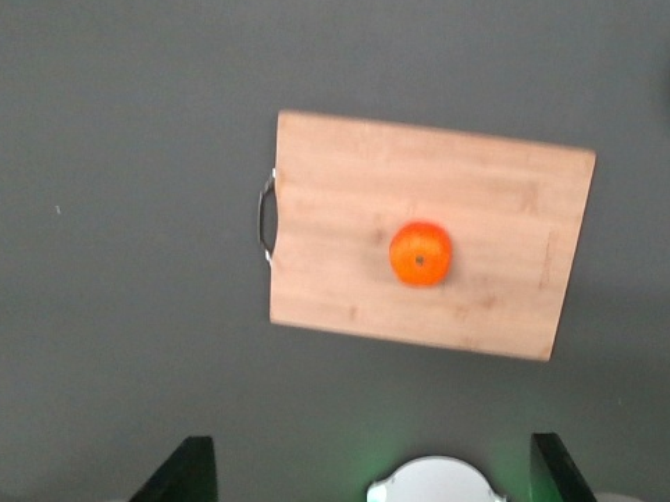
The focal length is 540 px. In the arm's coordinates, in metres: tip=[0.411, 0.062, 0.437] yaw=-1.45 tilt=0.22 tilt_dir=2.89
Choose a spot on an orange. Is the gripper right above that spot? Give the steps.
Orange: at (421, 245)
Spot straight below the gripper: (430, 208)
Gap right in the image ≈ -0.007 m
Gap up in the image ≈ -0.026 m
Image right, in the arm's axes = (cos(yaw), sin(yaw)) = (cos(-1.45), sin(-1.45)) = (0.121, -0.993)
Image up, in the arm's axes = (-sin(yaw), cos(yaw)) = (0.993, 0.121)
Move = gap right · image right + gap up · image up = -0.007 · (0.121, -0.993) + (-0.026) · (0.993, 0.121) = (-0.027, 0.004) m
Target = tip + move = (0.411, 0.062) + (-0.027, 0.004) = (0.384, 0.066) m
Distance to move = √((-0.027)² + 0.004²) = 0.027 m
Lined up (within 0.02 m)? 0.027 ≥ 0.02, so no
